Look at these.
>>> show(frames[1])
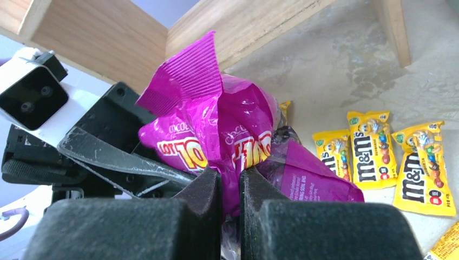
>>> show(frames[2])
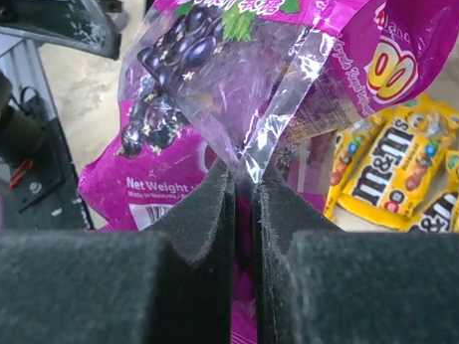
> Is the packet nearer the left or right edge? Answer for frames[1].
Right
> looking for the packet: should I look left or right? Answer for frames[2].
Right
